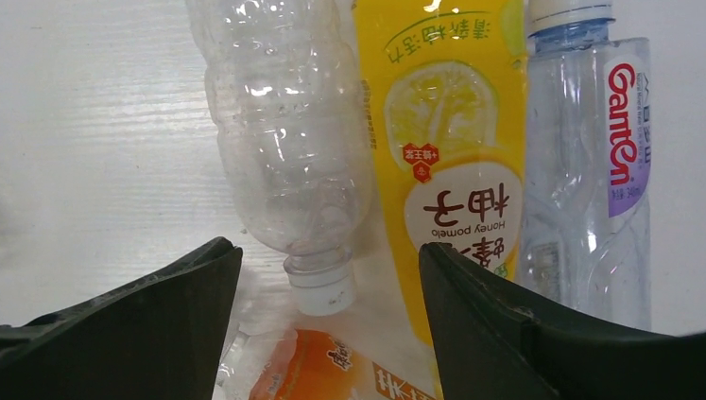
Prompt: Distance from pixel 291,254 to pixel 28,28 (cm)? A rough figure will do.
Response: Just about 17 cm.

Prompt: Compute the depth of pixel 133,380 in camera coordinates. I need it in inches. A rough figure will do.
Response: I'd say 3 in.

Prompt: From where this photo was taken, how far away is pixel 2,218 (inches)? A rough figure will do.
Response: Depth: 8 in.

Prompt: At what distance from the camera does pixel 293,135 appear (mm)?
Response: Close to 166 mm.

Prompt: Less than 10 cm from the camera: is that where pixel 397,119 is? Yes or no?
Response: no

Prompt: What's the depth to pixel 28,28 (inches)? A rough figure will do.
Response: 7 in from the camera.

